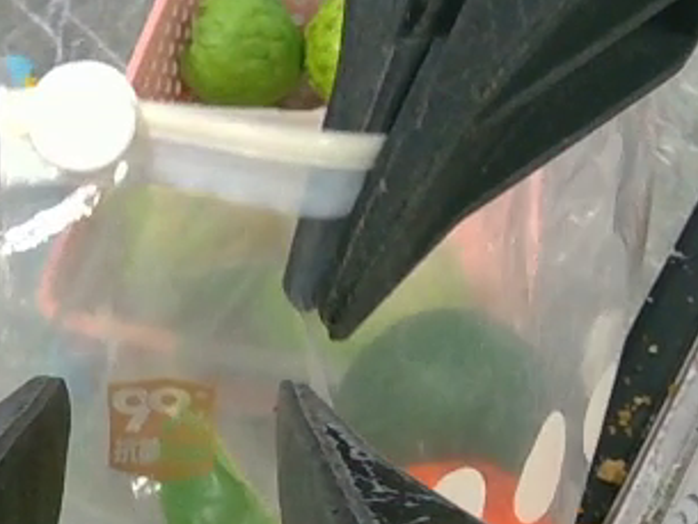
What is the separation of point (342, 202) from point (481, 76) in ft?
0.087

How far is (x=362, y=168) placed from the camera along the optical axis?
0.425ft

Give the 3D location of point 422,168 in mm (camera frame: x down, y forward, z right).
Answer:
(-13, 126, 10)

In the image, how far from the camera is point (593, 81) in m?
0.154

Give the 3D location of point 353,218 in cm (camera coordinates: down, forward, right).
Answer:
(-0.6, 13.3, 0.0)

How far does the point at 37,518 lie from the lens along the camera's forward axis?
11.0cm

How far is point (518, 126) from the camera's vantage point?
0.493 feet

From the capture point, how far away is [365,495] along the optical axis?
0.099 metres

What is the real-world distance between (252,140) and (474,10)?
34 millimetres

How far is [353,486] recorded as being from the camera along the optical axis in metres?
0.101

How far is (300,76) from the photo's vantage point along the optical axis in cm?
54.1

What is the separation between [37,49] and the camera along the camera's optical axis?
57.9cm

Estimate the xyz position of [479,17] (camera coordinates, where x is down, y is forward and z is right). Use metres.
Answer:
(-0.031, 0.117, 0.016)

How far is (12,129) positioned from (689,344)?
44.2 cm

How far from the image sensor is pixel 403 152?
126 mm

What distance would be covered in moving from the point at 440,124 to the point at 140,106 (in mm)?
43
